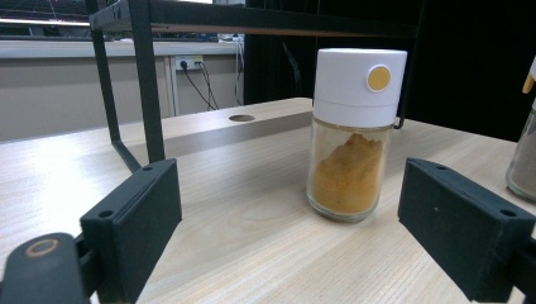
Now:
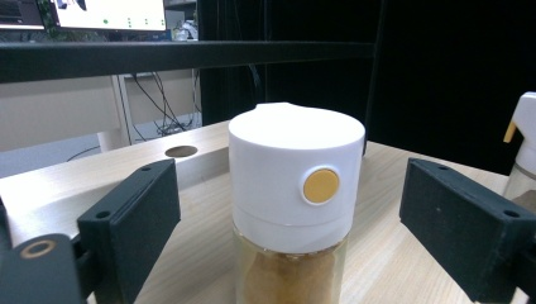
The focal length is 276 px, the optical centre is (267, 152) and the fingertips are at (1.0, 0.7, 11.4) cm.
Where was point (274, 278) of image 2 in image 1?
[342, 147]
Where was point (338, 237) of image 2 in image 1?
[387, 121]
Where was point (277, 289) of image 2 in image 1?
[343, 157]
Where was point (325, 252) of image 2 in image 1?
[378, 130]
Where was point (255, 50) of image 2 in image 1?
[312, 20]
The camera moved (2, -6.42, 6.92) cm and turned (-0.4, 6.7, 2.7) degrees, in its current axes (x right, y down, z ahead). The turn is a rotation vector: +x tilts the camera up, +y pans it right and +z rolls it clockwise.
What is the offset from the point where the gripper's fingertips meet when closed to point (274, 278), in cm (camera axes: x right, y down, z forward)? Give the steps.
Match in image 1: (342, 147)
Lens distortion: small
With the camera's turn undone = (342, 147) rotated by (0.4, -6.7, -2.7) degrees = (308, 143)
Parallax in y = 143 - 278 = -135 px
Pixels from centre = 143 - 152 = -9 px
Depth = (focal length * move down - pixels from centre * move ahead) / parallax = (276 * (-6.42) - (-9) * 6.92) / (-135) = (-1771.92 - (-62.28)) / (-135) = -1709.64 / (-135) = 12.7 cm
Right of the camera = (x - centre x) * depth / focal length = (274 - 267) * 12.7 / 276 = 0.3 cm
Down from the camera = (y - centre y) * depth / focal length = (278 - 152) * 12.7 / 276 = 5.8 cm
Offset = (right, down, depth) - fingertips = (0.3, 5.8, 12.7) - (1.0, 0.7, 11.4) = (-0.7, 5.1, 1.3) cm
Between the fingers? no
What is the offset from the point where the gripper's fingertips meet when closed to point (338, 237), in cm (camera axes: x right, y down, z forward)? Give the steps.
Match in image 1: (387, 121)
Lens distortion: small
With the camera's turn undone = (387, 121) rotated by (0.4, -6.7, -2.7) degrees = (349, 116)
Parallax in y = 116 - 237 = -121 px
Pixels from centre = 116 - 152 = -36 px
Depth = (focal length * move down - pixels from centre * move ahead) / parallax = (276 * (-6.42) - (-36) * 6.92) / (-121) = (-1771.92 - (-249.12)) / (-121) = -1522.8 / (-121) = 12.6 cm
Right of the camera = (x - centre x) * depth / focal length = (338 - 267) * 12.6 / 276 = 3.2 cm
Down from the camera = (y - centre y) * depth / focal length = (237 - 152) * 12.6 / 276 = 3.9 cm
Offset = (right, down, depth) - fingertips = (3.2, 3.9, 12.6) - (1.0, 0.7, 11.4) = (2.2, 3.2, 1.2) cm
Between the fingers? no
